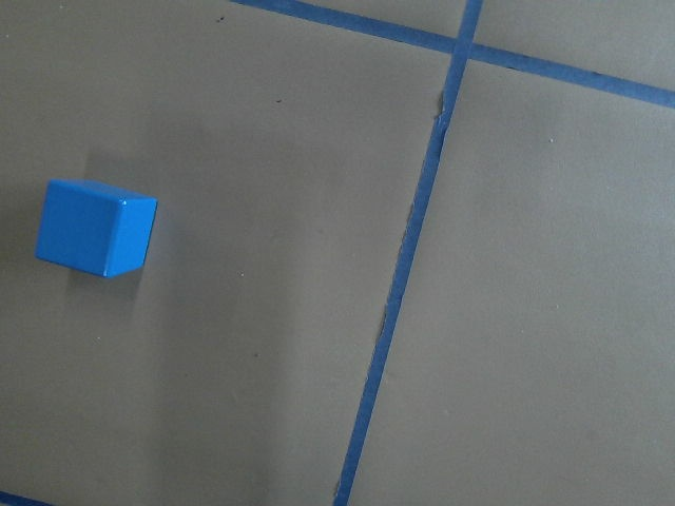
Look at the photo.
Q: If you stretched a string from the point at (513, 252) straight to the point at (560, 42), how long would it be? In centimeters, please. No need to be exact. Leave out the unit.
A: 14
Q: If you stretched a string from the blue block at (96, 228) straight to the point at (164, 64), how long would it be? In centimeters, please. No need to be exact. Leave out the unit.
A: 12
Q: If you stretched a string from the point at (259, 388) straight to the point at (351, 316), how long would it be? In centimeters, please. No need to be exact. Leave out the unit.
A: 9
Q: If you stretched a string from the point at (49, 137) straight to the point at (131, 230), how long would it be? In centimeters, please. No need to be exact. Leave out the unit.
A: 10
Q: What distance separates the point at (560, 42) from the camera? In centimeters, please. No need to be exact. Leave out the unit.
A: 32
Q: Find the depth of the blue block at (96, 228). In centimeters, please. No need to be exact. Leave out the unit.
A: 29
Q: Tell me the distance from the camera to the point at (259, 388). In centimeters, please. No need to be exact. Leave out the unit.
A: 35
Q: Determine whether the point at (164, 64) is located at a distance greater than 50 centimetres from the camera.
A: nope
